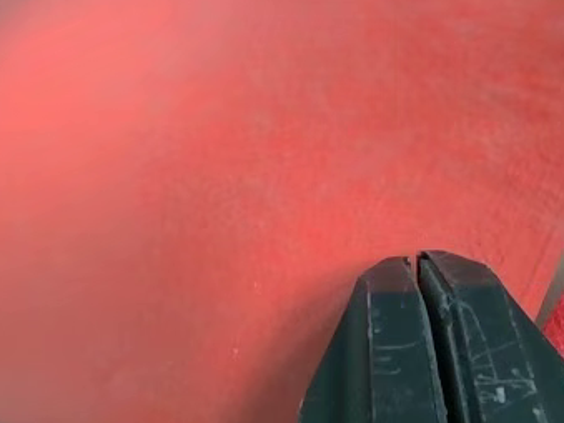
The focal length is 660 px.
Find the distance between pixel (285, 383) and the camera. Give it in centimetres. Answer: 9.6 centimeters.
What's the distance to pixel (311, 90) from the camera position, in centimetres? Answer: 13.4 centimeters.
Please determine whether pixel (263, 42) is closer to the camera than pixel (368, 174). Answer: No.
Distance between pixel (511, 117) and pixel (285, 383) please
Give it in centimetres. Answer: 7.1 centimeters.
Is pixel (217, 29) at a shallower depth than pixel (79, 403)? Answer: No.
